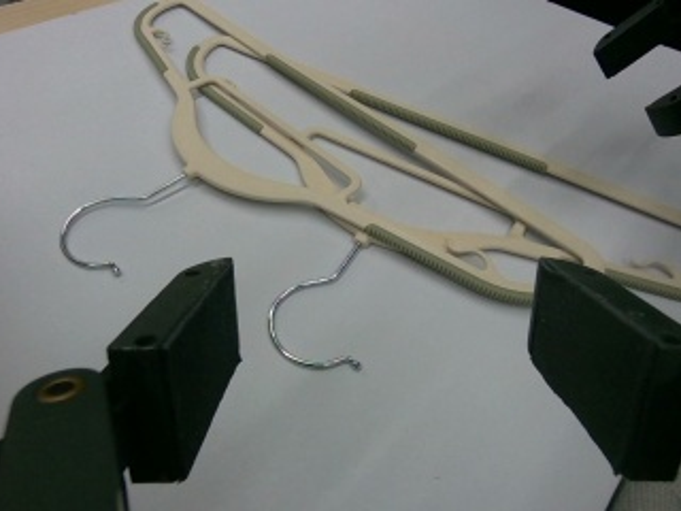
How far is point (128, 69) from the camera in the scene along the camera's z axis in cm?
35.1

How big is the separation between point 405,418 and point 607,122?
30.0 cm

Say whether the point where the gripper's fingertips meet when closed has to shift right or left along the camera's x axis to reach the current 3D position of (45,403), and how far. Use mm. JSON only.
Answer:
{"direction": "left", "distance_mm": 52}

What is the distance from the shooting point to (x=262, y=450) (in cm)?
18.7

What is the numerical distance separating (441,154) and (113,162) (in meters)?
0.21

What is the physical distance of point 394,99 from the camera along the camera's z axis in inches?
13.87

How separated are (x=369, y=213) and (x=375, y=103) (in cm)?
11.4

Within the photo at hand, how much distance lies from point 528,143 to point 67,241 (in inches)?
11.97

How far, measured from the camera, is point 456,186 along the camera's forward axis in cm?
29.4

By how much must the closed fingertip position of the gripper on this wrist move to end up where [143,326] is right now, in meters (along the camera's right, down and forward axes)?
(-0.043, 0.004, -0.039)

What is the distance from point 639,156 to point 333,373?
0.28 m

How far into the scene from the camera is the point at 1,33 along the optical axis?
1.215 feet

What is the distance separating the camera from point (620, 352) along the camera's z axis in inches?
2.93

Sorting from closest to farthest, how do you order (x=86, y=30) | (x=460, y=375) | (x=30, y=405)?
1. (x=30, y=405)
2. (x=460, y=375)
3. (x=86, y=30)

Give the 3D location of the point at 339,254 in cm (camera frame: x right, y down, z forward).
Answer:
(0.0, -0.1, 25.4)

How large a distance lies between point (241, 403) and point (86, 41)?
33.2 centimetres

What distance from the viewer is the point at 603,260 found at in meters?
0.26

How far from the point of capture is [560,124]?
0.35 metres

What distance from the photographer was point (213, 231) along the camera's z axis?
25.8 cm

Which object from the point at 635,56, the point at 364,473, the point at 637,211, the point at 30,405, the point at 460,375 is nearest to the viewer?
the point at 30,405

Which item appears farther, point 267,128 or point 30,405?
point 267,128

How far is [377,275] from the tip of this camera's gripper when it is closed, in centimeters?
13.3

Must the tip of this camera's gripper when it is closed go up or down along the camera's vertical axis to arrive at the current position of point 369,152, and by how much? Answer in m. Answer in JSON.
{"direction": "up", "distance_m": 0.076}

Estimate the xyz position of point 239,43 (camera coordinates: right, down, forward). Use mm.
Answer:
(-83, -175, 382)

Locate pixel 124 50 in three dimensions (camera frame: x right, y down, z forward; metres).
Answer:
(-0.171, -0.163, 0.368)

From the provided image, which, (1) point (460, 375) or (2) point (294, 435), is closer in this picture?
(2) point (294, 435)

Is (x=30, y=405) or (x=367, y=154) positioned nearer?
(x=30, y=405)
